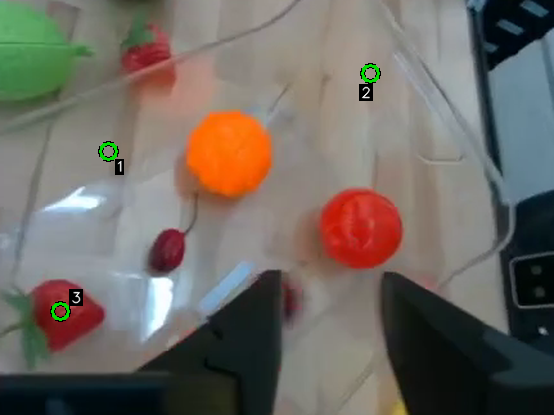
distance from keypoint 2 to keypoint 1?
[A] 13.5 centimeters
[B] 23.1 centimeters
B
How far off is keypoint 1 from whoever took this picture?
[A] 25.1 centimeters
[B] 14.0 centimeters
A
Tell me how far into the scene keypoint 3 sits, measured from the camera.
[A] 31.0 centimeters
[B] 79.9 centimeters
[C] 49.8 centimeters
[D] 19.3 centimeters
D
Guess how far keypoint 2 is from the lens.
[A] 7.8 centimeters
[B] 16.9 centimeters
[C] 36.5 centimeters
C
